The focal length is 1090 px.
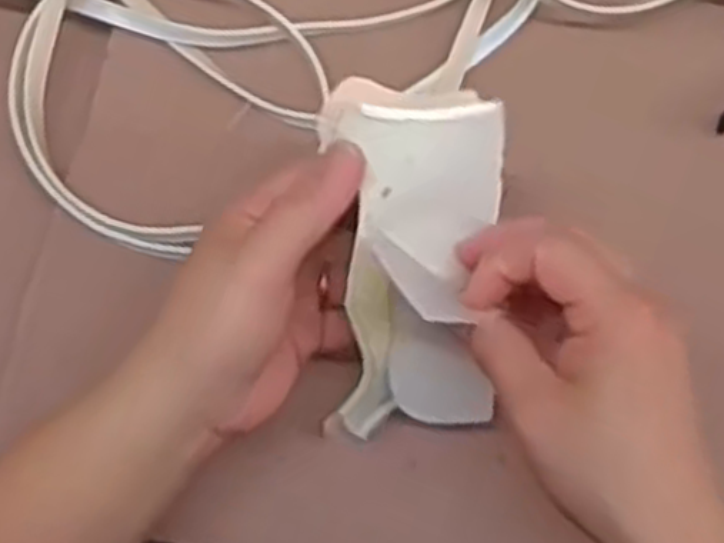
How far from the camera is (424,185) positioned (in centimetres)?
40.4

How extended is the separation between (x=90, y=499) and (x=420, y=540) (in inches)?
5.69

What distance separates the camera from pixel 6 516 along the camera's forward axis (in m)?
0.396

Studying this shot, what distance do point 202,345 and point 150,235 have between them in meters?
0.134

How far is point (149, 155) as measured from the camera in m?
0.521

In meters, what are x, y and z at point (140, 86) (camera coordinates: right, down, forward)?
(-0.108, -0.091, 0.534)

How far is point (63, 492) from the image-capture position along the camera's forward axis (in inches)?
15.47

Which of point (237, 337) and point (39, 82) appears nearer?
point (237, 337)

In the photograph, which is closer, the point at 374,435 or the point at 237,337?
the point at 237,337

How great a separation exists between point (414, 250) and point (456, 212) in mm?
22

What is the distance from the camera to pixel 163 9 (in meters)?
0.539

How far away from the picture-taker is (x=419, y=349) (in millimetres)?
436

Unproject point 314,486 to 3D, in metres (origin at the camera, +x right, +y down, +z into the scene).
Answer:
(-0.020, 0.091, 0.475)

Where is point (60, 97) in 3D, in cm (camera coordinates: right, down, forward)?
(-14.6, -8.5, 53.4)

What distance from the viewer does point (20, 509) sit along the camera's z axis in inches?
15.56

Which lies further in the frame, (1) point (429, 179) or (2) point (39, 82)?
(2) point (39, 82)

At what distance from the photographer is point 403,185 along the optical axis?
402mm

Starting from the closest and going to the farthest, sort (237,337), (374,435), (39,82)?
1. (237,337)
2. (374,435)
3. (39,82)

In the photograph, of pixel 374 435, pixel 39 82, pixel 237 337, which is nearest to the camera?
pixel 237 337

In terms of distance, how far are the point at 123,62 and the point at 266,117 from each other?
3.13 inches

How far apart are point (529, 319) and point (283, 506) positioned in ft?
0.448

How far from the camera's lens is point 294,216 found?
391 mm

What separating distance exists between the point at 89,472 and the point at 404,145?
6.31 inches
